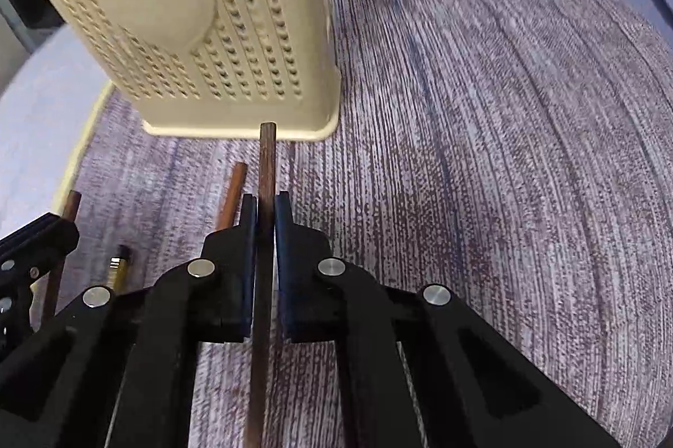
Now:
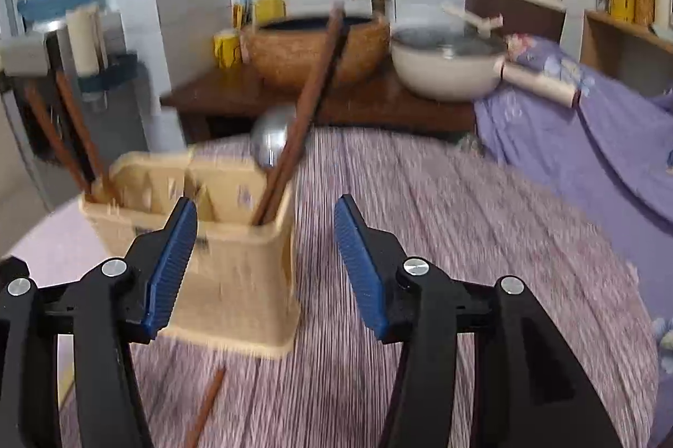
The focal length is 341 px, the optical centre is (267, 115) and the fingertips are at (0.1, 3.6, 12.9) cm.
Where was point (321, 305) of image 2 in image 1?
[368, 68]
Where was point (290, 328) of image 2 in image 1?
[332, 99]
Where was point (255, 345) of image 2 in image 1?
[286, 127]
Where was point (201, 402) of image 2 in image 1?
[214, 223]
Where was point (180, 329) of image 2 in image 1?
[180, 128]
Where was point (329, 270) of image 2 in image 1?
[369, 25]
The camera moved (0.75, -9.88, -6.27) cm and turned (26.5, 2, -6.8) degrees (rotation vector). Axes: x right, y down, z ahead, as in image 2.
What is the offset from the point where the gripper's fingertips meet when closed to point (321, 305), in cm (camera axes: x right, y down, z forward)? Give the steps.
Same point in image 1: (368, 68)
Lens distortion: too large to triangulate
Estimated depth ≈ 27.8 cm
Right of the camera ≈ 5.1 cm
Down from the camera ≈ 17.6 cm
From the fingertips = (right, down, depth) − fingertips = (5.1, 17.6, 27.8) − (0.1, 3.6, 12.9) = (5.0, 14.0, 14.9) cm
Between the fingers? no
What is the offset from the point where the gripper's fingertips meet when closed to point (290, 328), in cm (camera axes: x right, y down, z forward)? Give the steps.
Same point in image 1: (332, 99)
Lens distortion: too large to triangulate
Estimated depth ≈ 24.4 cm
Right of the camera ≈ 2.0 cm
Down from the camera ≈ 17.8 cm
From the fingertips = (right, down, depth) − fingertips = (2.0, 17.8, 24.4) − (0.1, 3.6, 12.9) = (1.9, 14.2, 11.5) cm
Between the fingers? no
